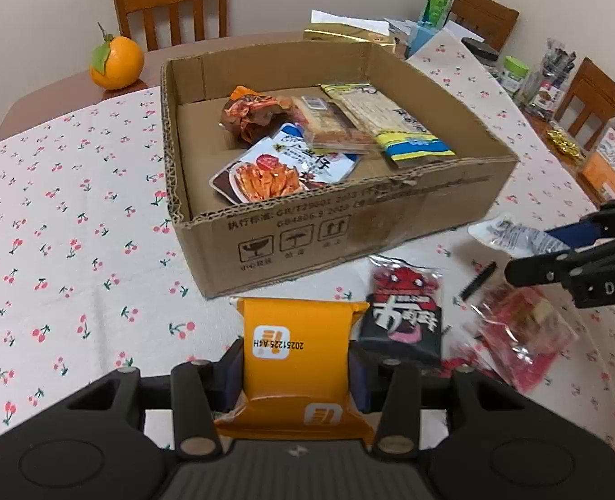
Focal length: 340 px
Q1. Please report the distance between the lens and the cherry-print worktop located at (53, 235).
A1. 229 millimeters.

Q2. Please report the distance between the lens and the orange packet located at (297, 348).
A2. 139 millimeters.

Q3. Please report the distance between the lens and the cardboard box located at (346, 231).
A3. 209 millimeters.

